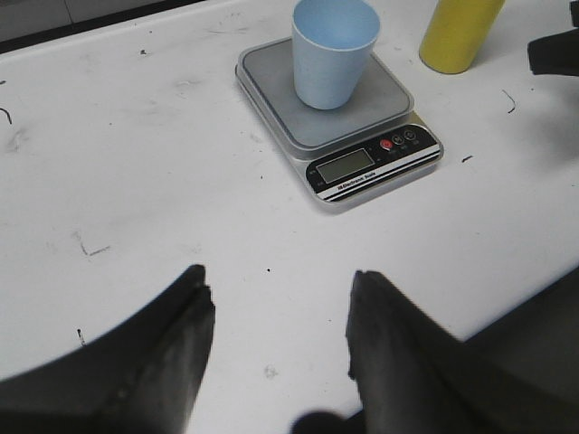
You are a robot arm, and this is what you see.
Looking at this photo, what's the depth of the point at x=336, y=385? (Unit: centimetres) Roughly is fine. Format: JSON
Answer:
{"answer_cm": 33}
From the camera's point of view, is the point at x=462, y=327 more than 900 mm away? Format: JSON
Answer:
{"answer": false}
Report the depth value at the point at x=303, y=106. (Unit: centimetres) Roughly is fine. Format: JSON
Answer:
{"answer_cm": 43}
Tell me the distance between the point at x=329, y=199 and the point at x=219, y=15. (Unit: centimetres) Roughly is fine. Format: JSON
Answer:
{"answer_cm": 30}
